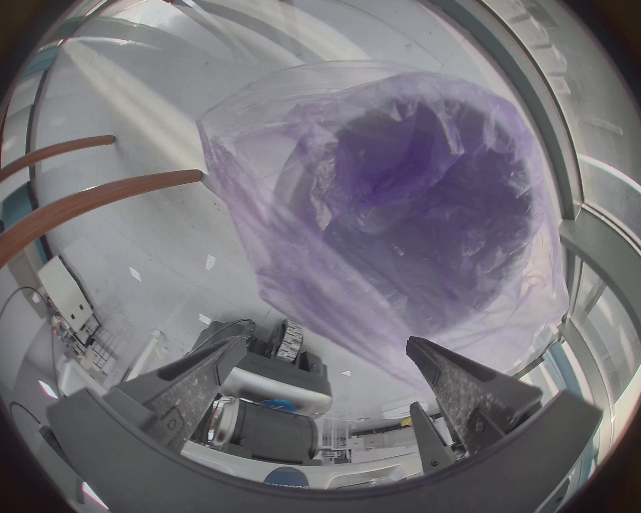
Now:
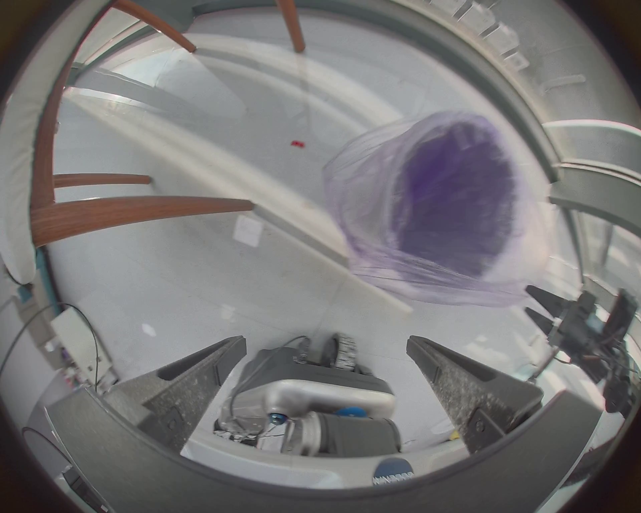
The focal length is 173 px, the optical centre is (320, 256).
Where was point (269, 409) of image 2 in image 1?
hidden
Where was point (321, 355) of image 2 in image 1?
[273, 335]
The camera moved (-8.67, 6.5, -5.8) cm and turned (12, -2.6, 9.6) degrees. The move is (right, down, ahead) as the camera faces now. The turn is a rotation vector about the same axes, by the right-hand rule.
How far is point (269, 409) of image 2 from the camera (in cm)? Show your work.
In image 1: hidden, so can't triangulate
Depth by eye ≈ 31.7 cm
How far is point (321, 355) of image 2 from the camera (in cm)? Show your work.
In image 1: (273, 335)
Lens distortion: too large to triangulate
Depth by eye ≈ 56.2 cm
